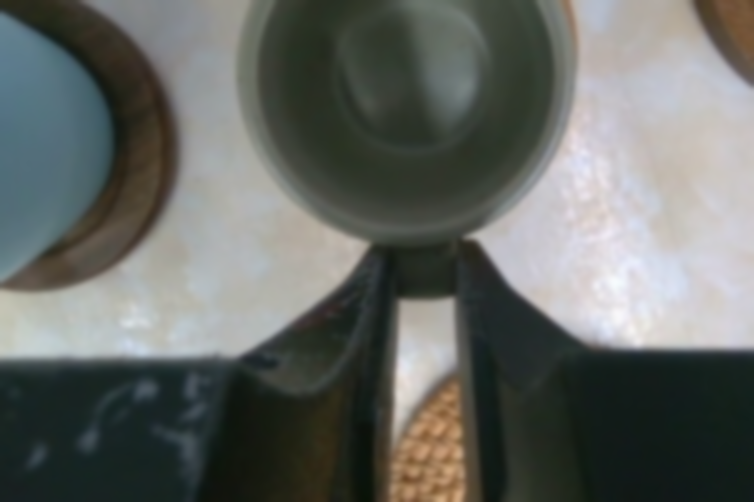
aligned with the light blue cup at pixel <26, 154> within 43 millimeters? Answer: No
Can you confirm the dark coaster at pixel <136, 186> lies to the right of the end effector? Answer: No
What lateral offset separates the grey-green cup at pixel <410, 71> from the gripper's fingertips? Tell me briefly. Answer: About 5 millimeters to the left, I think.
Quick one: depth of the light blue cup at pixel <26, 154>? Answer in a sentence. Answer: The light blue cup at pixel <26, 154> sits about 126 millimeters away.
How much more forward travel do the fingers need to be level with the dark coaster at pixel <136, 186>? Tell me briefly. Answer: Roughly 27 millimeters ahead of the tips.
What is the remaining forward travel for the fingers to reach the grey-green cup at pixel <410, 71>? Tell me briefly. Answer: Looks like 24 millimeters.
